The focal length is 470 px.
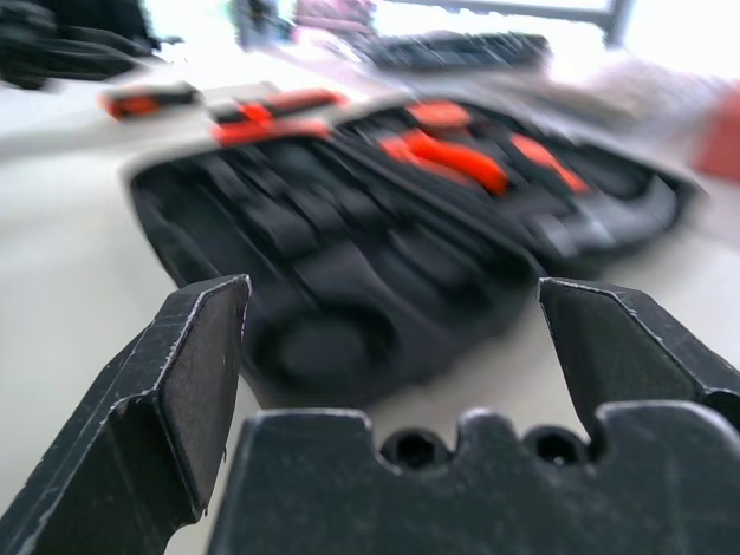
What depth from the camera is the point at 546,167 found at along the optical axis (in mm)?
303

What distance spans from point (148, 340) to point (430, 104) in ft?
1.267

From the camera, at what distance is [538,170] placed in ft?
0.986

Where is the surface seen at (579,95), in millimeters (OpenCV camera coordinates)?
(206, -180, 461)

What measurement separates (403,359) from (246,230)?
0.448 feet

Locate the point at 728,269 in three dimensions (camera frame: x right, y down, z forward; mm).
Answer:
(206, -4, 269)

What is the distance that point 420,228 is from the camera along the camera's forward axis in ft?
0.855

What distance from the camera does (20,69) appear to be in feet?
1.188

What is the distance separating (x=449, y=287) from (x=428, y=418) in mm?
68

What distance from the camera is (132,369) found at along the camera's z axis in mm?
61

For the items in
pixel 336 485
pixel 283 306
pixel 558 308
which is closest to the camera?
pixel 336 485

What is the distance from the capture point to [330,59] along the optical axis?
2.262ft

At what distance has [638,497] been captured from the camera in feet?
0.139

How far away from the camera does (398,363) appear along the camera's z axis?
0.549ft

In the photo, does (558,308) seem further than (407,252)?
No

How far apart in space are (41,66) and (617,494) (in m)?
0.470

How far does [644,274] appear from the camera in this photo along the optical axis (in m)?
0.263

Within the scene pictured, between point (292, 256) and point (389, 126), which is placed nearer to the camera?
point (292, 256)

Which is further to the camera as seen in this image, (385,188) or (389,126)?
(389,126)

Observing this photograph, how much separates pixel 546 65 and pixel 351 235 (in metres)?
0.464

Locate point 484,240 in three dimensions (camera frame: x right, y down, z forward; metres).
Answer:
(0.058, -0.019, 0.239)

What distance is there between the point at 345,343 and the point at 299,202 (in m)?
0.119

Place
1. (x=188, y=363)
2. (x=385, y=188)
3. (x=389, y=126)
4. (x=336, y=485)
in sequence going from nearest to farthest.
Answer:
(x=336, y=485), (x=188, y=363), (x=385, y=188), (x=389, y=126)
